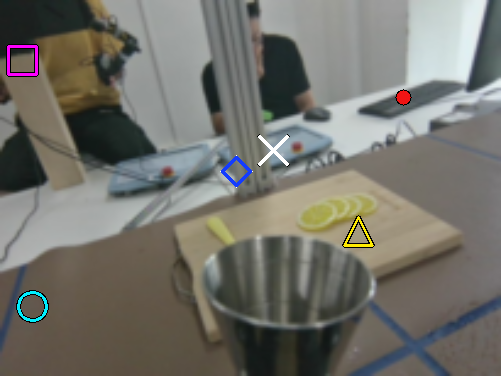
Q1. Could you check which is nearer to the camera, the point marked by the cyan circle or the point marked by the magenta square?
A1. the point marked by the cyan circle

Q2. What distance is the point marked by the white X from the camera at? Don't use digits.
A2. one thousand forty-seven millimetres

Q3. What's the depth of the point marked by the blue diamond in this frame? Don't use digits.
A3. six hundred twenty-four millimetres

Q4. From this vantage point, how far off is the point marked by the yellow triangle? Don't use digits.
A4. four hundred eighty-three millimetres

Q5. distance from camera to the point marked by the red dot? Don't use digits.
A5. one thousand three hundred forty-seven millimetres

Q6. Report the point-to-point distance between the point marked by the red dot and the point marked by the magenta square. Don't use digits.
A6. one thousand two hundred thirty-six millimetres

